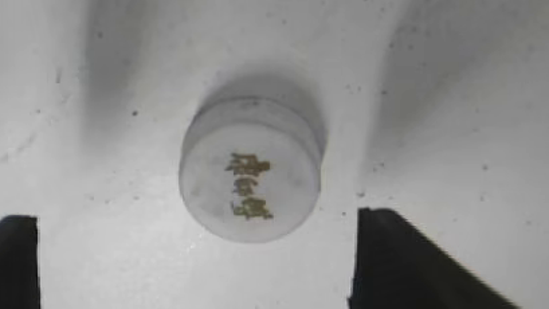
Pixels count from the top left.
the white cap how wide
=> ~28 millimetres
Report the depth value at the white cap.
=> ~129 millimetres
